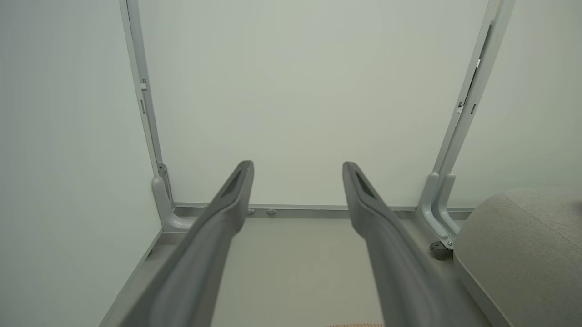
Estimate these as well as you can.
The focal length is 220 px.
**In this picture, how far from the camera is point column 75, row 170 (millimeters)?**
I'd estimate 354 mm.

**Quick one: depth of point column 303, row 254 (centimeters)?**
Approximately 70.2 cm.

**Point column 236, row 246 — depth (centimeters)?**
The depth is 70.8 cm.

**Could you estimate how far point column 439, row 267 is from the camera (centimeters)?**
Its depth is about 67.5 cm.

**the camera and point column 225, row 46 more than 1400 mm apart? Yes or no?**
No.

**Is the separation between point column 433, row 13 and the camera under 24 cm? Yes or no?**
No.

